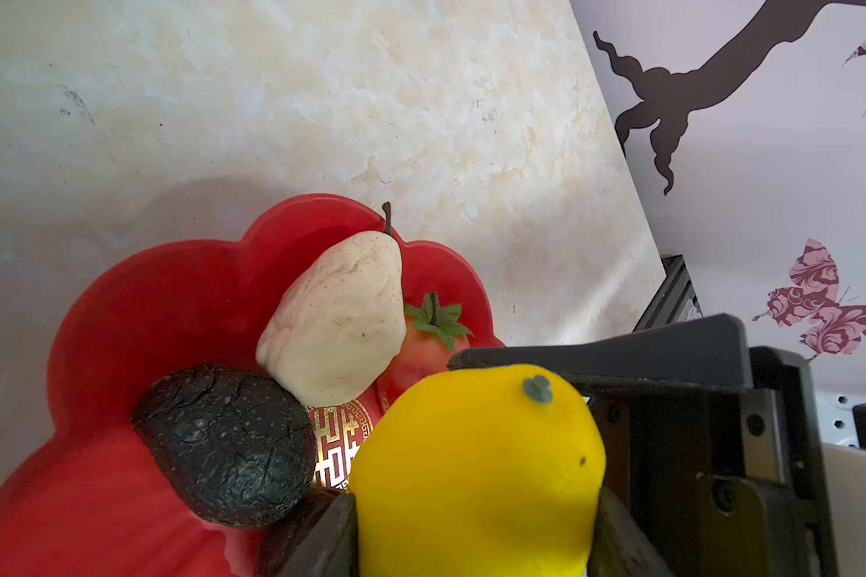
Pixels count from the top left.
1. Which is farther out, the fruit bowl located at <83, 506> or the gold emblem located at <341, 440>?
The gold emblem is more distant.
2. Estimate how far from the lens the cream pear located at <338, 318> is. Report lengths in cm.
I'd estimate 18.3 centimetres.
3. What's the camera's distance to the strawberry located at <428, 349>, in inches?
9.0 inches.
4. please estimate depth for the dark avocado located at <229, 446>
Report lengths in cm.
Its depth is about 15.9 centimetres.
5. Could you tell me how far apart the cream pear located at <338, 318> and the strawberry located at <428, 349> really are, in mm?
Best guess: 62 millimetres.
